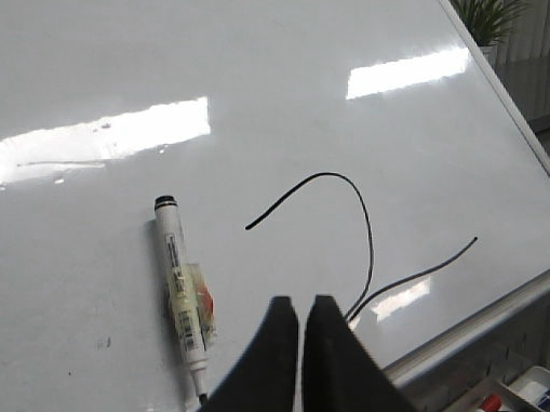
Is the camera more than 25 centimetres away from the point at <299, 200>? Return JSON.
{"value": true}
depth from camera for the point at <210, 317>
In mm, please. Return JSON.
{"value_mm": 357}
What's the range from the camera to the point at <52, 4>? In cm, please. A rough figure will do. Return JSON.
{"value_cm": 40}
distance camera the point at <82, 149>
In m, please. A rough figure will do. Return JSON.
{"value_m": 0.37}
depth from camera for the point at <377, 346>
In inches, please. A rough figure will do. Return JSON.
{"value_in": 16}
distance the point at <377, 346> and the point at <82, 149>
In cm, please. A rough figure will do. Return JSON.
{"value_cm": 26}
